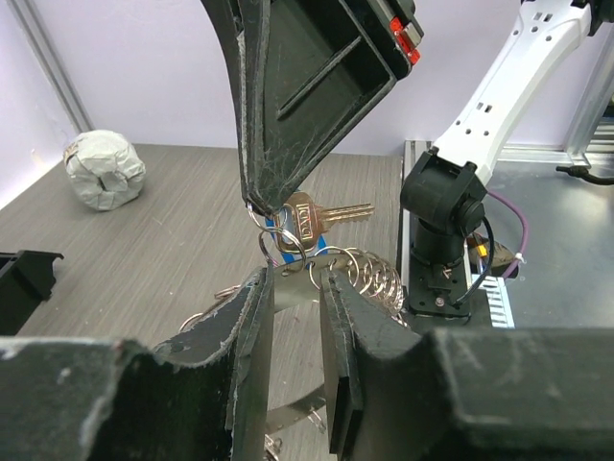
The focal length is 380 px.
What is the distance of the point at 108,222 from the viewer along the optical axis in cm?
62.4

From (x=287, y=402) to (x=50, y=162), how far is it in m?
0.735

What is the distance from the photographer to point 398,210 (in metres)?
0.592

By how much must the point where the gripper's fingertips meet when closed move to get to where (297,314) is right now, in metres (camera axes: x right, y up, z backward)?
(-0.009, -0.082, -0.312)

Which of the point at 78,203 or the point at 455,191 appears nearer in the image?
the point at 455,191

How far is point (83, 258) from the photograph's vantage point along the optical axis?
56.3 cm

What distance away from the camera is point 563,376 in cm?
3.2

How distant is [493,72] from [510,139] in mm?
334

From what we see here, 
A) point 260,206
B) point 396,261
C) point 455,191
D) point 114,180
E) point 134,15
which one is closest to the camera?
point 260,206

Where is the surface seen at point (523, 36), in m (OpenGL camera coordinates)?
(0.224, 0.204, -0.387)

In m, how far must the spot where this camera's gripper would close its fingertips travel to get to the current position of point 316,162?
0.046

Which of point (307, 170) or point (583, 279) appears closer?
point (307, 170)

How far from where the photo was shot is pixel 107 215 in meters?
0.637

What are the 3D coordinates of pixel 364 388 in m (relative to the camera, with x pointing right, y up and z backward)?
(0.009, -0.026, -0.062)

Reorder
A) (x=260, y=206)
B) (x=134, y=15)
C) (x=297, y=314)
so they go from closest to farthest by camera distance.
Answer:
1. (x=260, y=206)
2. (x=297, y=314)
3. (x=134, y=15)

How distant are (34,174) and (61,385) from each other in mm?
902

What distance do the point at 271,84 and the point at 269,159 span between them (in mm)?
29

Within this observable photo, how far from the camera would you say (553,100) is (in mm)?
629

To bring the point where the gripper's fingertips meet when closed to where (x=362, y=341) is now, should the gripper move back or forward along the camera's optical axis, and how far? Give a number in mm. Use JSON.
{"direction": "back", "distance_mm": 74}

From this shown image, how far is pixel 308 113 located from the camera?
15.1 cm

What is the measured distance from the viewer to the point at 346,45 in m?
0.155

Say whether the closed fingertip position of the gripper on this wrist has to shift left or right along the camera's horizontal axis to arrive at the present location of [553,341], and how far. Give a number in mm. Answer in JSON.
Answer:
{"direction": "right", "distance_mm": 26}

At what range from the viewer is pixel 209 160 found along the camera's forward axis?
746mm

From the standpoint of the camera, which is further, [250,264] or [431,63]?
[431,63]

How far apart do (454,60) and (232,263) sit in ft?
1.605

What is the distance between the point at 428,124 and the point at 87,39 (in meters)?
0.670

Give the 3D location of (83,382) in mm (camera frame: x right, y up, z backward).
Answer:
(-19, -13, -31)
